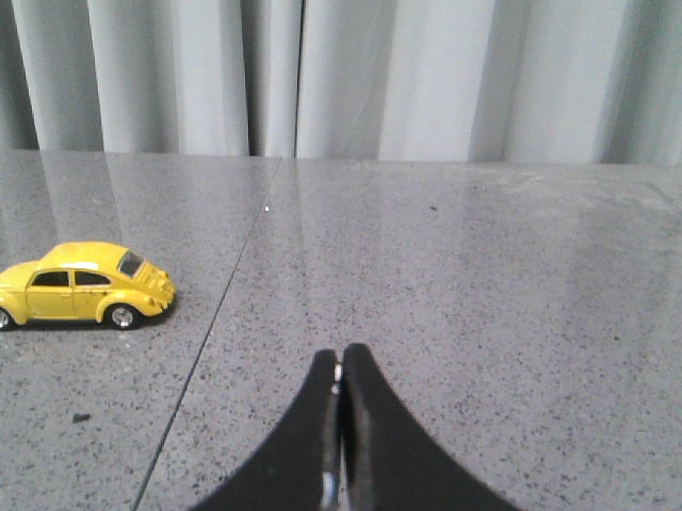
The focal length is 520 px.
what's the gap in depth from point (295, 274) to point (494, 190)
[inches] No need to be exact. Say it as you would aloud.
Answer:
eight inches
How far off is point (594, 250) from whoever took this picture? [inches] No need to be exact. Say it as you would aloud.
Answer:
seventeen inches
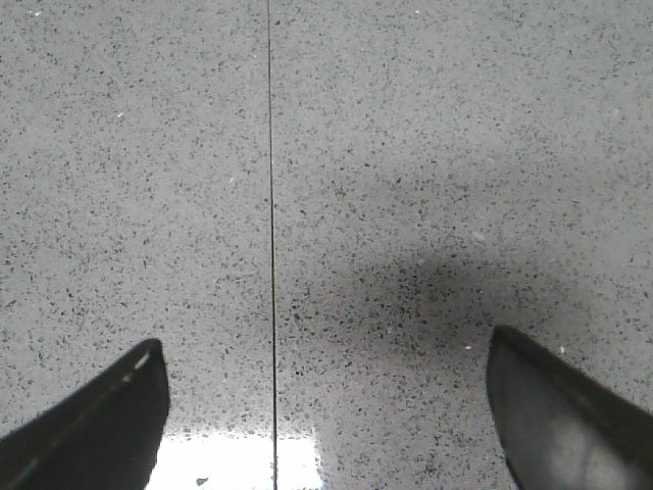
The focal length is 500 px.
How far off is point (107, 146) from whoever took this picture? [inches] No need to be exact. Say it as you would aloud.
Answer:
thirteen inches
